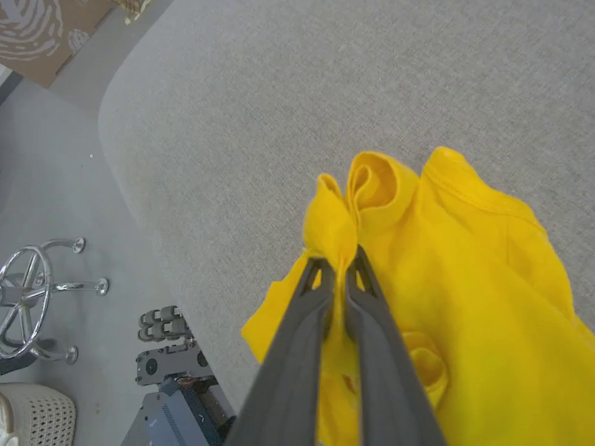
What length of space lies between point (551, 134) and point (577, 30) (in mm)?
61

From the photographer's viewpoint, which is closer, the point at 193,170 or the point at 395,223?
the point at 395,223

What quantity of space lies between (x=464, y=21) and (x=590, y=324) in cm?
16.8

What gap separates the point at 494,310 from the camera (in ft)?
0.40

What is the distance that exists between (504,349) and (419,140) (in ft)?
0.35

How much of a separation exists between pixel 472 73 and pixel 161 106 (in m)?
0.25

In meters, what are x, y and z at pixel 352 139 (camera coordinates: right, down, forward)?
(0.033, -0.049, 0.178)

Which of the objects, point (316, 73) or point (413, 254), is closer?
point (413, 254)

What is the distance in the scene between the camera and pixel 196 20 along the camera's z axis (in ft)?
0.93

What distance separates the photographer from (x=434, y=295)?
12.9 centimetres

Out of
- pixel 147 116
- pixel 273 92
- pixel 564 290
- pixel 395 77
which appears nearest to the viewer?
pixel 564 290

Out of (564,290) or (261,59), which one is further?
(261,59)

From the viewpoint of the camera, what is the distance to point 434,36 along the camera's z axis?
0.17m

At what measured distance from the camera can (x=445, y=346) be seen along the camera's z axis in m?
0.12

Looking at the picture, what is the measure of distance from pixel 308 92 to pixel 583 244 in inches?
6.75

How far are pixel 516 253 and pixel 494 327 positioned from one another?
1.37 inches

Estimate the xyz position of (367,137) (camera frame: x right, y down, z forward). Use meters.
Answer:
(0.041, -0.050, 0.174)

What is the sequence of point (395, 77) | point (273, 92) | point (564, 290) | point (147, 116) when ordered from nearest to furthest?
point (564, 290) → point (395, 77) → point (273, 92) → point (147, 116)

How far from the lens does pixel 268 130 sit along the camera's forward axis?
211 millimetres

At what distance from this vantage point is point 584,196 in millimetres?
121

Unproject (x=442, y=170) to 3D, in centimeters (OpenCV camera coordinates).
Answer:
(6.9, -2.5, 13.9)

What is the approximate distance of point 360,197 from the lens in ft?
0.45

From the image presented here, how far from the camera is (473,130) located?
0.15 metres
